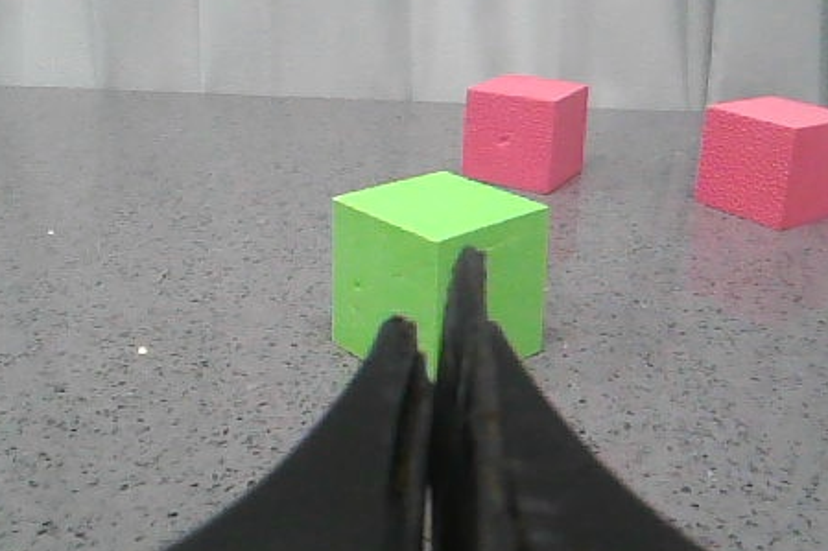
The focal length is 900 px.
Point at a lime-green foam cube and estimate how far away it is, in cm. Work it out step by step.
Location: (401, 233)
Edge pixels: (334, 272), (544, 272)
Apparent span = 544 - 334 = 210 px
True span ~ 8.1 cm
Distance from the camera = focal length * true span / apparent span = 900 * 8.1 / 210 = 34.7 cm
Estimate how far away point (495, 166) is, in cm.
56.7
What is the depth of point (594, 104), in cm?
79.7
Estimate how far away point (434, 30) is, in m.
0.78
